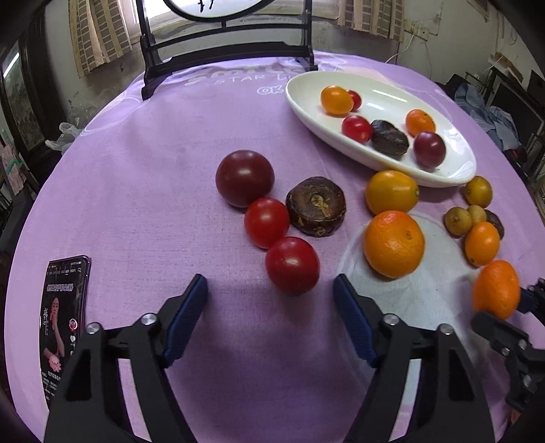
distance from the smooth tomato @ (x=292, y=265) to the spot at pixel (x=188, y=166) is roughly 0.138 metres
Of the spot at pixel (x=228, y=52) and the spot at pixel (x=264, y=350), the camera is farther from the spot at pixel (x=228, y=52).
The distance of the spot at pixel (x=317, y=125) from the spot at pixel (x=264, y=350) is about 0.165 metres.
The smooth tomato @ (x=292, y=265) is at a depth of 0.104 metres.
